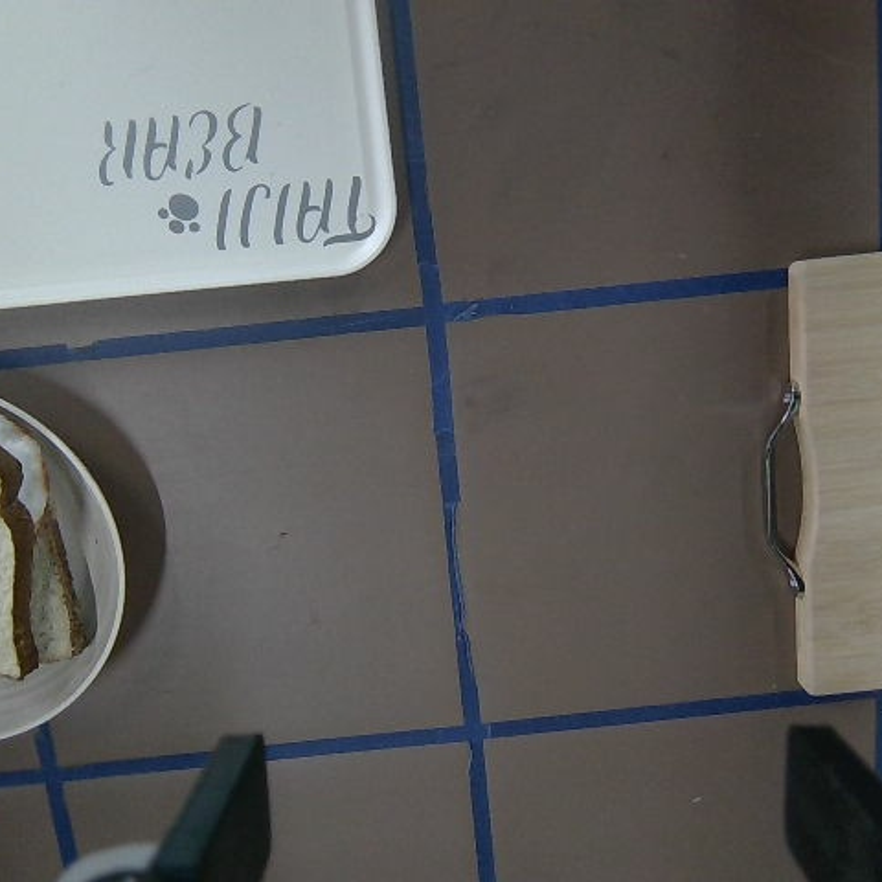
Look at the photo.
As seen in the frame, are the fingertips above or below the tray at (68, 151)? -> The fingertips appear below the tray at (68, 151) in the frame.
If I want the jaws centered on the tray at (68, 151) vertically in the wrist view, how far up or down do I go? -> Looks like 0.176m up.
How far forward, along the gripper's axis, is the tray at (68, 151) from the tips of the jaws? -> That'd be 0.273m.
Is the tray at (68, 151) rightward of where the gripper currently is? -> no
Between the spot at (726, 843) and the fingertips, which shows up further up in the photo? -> The fingertips are further up in the photo.
